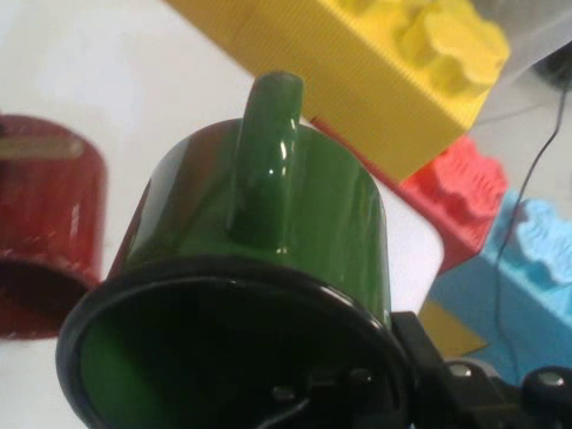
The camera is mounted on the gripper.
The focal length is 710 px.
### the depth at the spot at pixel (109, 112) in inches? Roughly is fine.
21

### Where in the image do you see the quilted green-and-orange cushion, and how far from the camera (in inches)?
not visible

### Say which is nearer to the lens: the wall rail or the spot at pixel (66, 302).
not visible

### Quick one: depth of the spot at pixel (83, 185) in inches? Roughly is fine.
14

